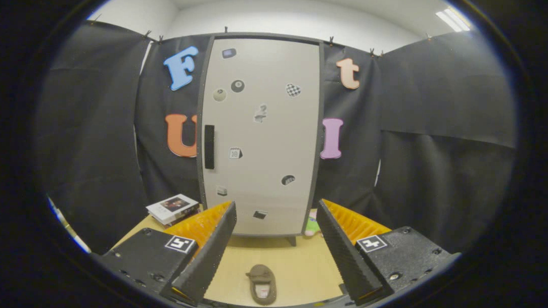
Input: the tall shoe cabinet at x=260, y=138, width
Output: 36.1 cm
Input: How far into the scene is the tall shoe cabinet at x=260, y=138, counting from the camera?
Output: 45.8 cm
